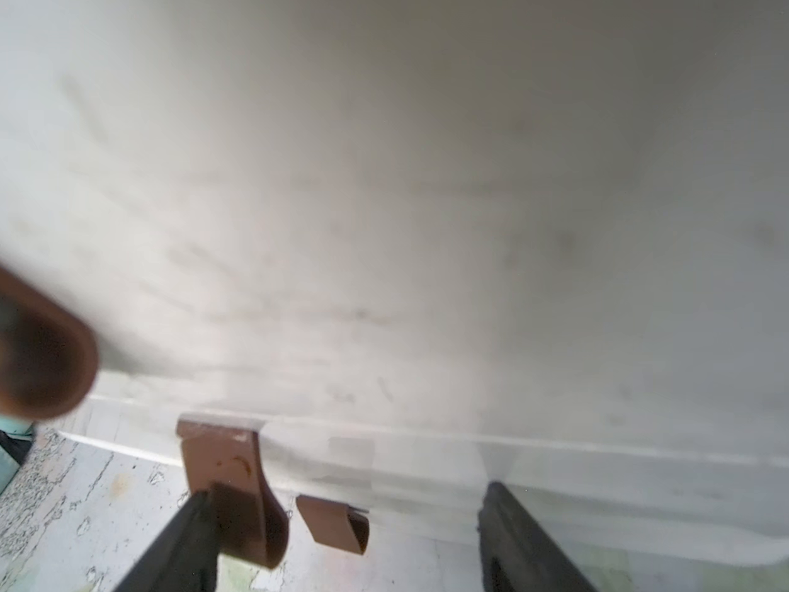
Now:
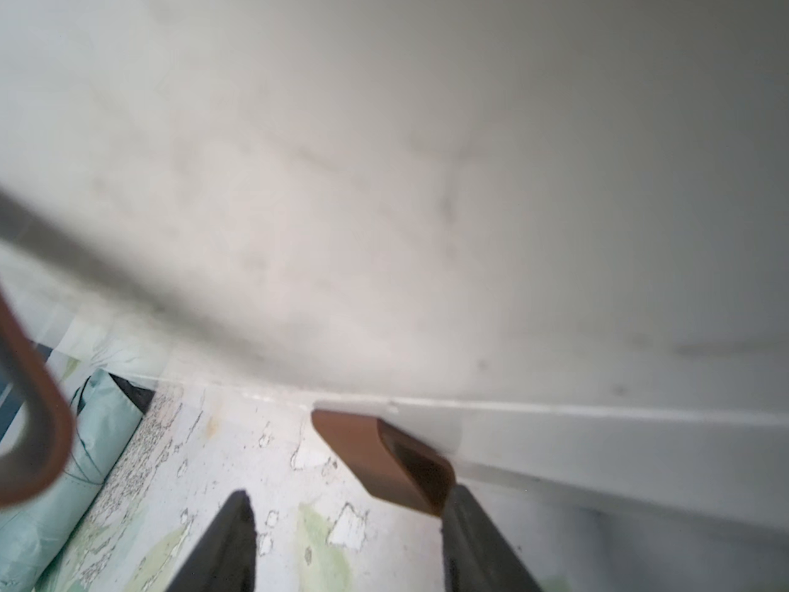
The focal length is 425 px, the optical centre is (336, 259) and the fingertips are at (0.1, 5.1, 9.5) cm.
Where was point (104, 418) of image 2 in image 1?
out of view
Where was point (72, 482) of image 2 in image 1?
out of view
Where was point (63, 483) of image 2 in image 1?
out of view
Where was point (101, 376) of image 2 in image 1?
out of view
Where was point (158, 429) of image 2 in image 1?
[44, 484]
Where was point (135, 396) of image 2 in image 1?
[12, 448]
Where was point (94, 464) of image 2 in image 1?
out of view
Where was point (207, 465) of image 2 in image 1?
[116, 524]
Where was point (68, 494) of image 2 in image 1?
out of view
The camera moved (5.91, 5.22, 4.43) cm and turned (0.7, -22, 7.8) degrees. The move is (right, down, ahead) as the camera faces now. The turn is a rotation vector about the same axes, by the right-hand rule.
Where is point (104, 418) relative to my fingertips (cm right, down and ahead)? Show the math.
Match in image 1: out of view, so can't triangulate
Depth ~ 27.4 cm
Right of the camera ~ -15.0 cm
Down from the camera ~ 9.5 cm
Offset = (right, down, depth) - fingertips = (-15.0, 9.5, 27.4) - (0.1, 5.1, 9.5) = (-15.1, 4.4, 17.9) cm
Would closing now pinch that exact spot? no
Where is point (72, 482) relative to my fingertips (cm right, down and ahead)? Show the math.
Match in image 1: out of view, so can't triangulate
Depth ~ 26.3 cm
Right of the camera ~ -16.4 cm
Down from the camera ~ 12.8 cm
Offset = (right, down, depth) - fingertips = (-16.4, 12.8, 26.3) - (0.1, 5.1, 9.5) = (-16.5, 7.7, 16.8) cm
Would closing now pinch that exact spot? no
